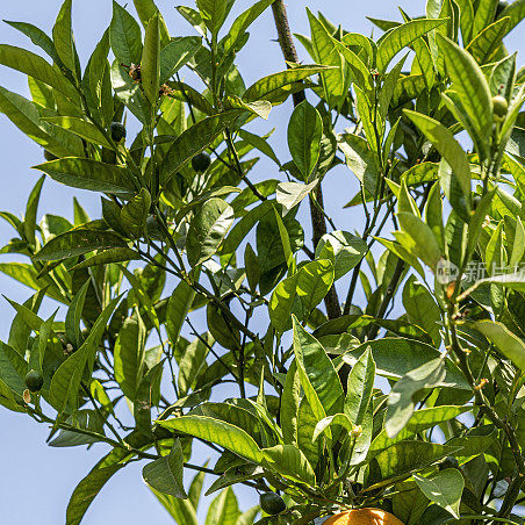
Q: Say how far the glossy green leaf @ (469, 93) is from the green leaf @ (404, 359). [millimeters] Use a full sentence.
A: The direct distance between the glossy green leaf @ (469, 93) and the green leaf @ (404, 359) works out to 190 mm.
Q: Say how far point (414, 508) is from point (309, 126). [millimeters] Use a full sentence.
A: The direct distance between point (414, 508) and point (309, 126) works out to 294 mm.
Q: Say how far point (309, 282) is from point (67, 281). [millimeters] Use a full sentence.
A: The direct distance between point (309, 282) and point (67, 281) works out to 289 mm.
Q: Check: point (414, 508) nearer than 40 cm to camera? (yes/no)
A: no
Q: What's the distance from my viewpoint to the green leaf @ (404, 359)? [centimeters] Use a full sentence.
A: The range from the camera to the green leaf @ (404, 359) is 90.5 cm.
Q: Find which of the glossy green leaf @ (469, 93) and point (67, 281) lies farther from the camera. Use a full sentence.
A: For the glossy green leaf @ (469, 93) versus point (67, 281), the deeper object is point (67, 281).
